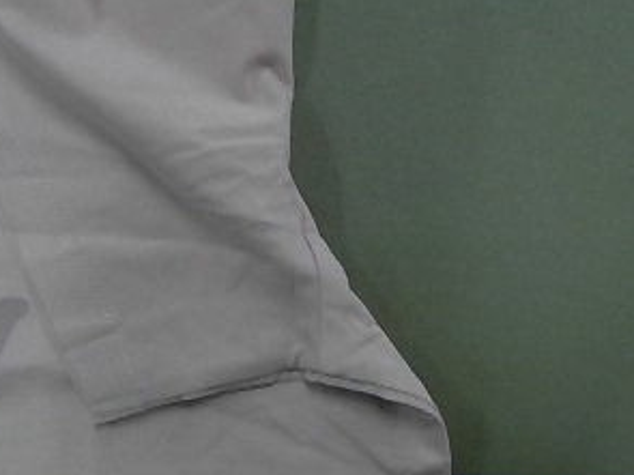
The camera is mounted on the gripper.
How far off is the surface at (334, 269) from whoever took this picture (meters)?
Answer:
about 0.317 m
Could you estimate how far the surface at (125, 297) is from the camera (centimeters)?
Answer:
about 33.1 cm
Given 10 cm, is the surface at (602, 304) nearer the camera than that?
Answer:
no
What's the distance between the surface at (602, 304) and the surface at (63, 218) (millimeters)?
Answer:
about 177 mm
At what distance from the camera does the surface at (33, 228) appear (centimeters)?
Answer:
about 33.6 cm
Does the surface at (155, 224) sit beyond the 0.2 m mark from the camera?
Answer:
yes
